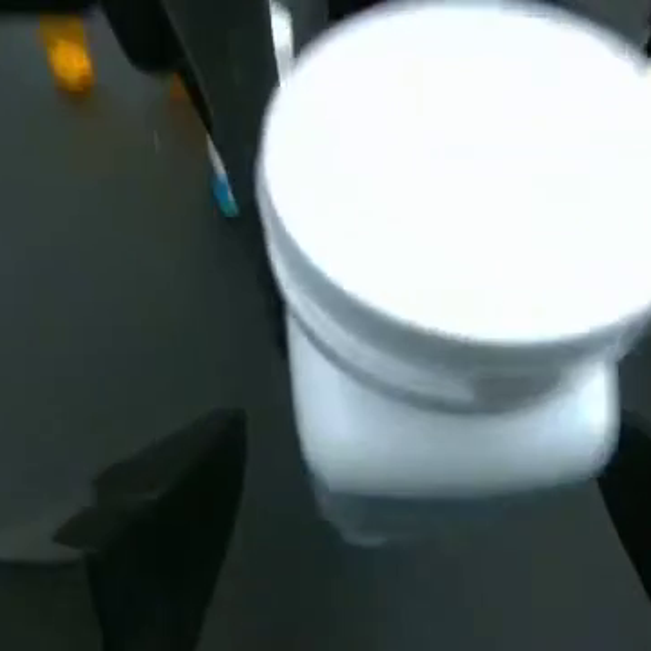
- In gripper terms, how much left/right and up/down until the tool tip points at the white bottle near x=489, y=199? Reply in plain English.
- Roughly 0.000 metres right and 0.048 metres up.
